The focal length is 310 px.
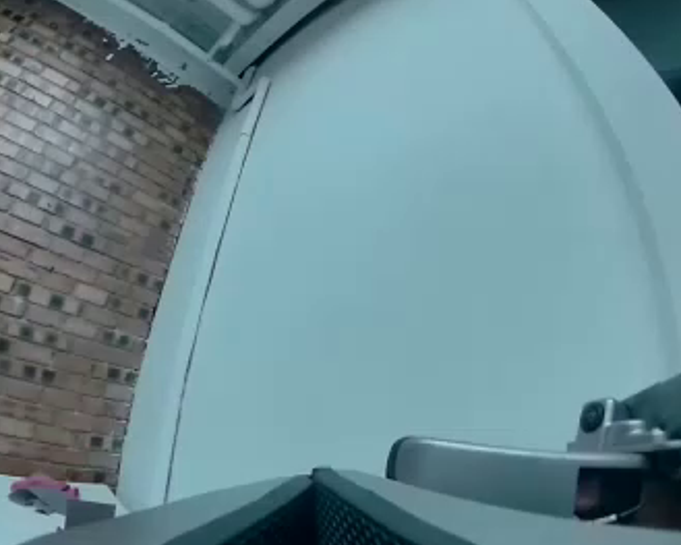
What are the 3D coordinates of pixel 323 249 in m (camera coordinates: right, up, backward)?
(-0.032, 0.045, -0.611)

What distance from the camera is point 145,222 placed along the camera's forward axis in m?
1.096

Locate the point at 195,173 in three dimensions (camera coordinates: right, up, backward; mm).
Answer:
(-647, 471, -1333)

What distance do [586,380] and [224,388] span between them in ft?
2.068

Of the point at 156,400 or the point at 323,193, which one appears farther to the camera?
the point at 156,400

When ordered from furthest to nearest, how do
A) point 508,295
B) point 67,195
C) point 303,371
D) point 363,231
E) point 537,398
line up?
point 67,195 > point 363,231 > point 303,371 > point 508,295 > point 537,398

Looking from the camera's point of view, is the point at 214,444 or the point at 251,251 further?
the point at 251,251

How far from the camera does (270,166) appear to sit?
91.8 centimetres

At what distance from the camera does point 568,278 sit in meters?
0.336

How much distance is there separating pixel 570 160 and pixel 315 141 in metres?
0.602

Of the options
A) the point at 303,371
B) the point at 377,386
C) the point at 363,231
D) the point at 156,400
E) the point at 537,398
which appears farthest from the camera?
the point at 156,400

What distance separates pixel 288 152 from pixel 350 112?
21.2cm

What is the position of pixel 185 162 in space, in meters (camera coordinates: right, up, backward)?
(-0.682, 0.514, -1.298)

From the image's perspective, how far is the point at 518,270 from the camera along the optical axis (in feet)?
1.236

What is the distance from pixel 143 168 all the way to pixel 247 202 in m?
0.603

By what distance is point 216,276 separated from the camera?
2.731 ft

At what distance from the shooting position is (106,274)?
0.930 metres

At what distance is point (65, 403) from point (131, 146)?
100.7 cm

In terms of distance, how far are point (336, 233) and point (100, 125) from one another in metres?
1.126

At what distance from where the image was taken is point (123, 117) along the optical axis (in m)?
1.083

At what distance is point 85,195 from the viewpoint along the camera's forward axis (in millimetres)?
919

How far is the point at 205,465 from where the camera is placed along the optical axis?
0.541m
